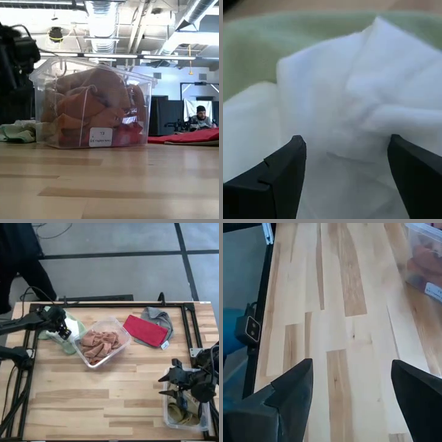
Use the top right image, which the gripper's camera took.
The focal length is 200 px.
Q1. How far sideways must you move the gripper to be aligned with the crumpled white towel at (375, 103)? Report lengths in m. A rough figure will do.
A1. 0.02 to the right

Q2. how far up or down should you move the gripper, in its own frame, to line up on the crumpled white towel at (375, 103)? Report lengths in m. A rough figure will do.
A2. 0.02 up

